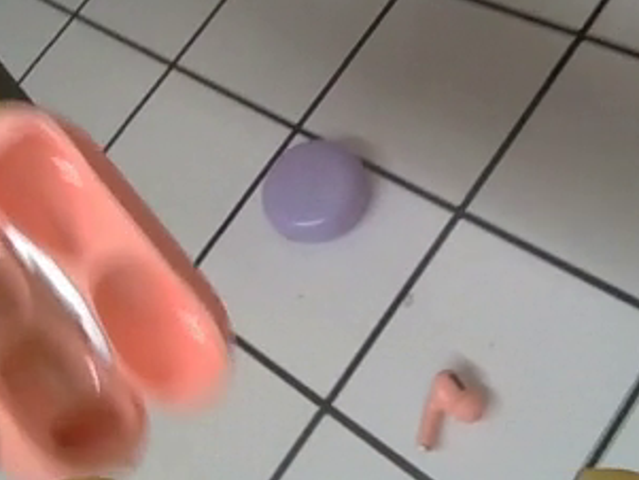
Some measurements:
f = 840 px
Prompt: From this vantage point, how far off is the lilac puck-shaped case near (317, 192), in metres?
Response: 0.374 metres

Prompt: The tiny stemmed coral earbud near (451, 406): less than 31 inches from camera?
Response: Yes

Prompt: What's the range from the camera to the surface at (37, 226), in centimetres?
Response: 14.8 centimetres

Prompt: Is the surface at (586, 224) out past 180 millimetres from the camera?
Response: Yes

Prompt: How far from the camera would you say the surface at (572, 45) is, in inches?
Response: 14.8 inches

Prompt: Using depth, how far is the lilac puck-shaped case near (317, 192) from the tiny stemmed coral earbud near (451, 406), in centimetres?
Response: 11.3 centimetres

